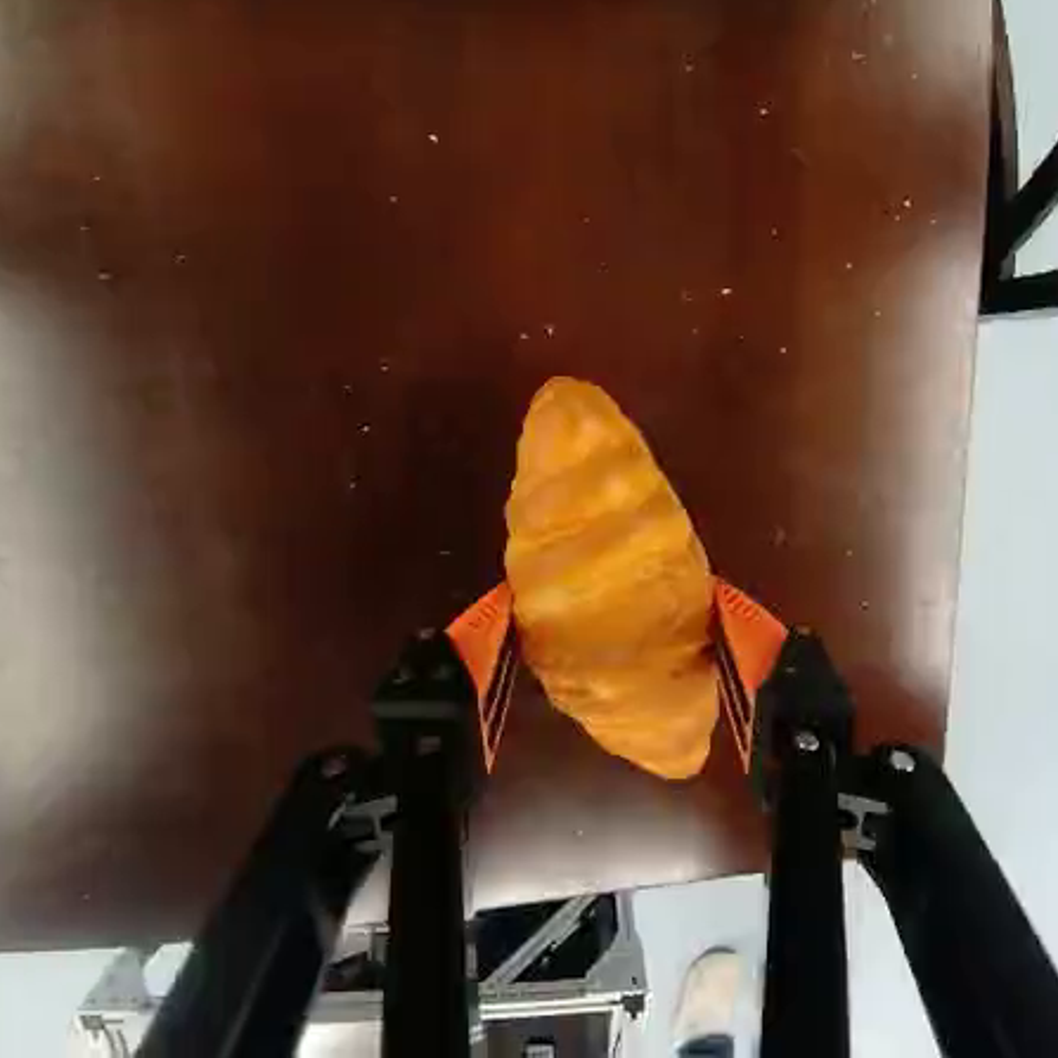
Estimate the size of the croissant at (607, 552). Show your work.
True size ~ 11.6 cm
Edges: (599, 389), (617, 753)
Size in the image = sqrt((617 - 599)**2 + (753 - 389)**2) = 364 px
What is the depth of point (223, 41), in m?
0.184
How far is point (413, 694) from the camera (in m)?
0.127
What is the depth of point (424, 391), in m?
0.219
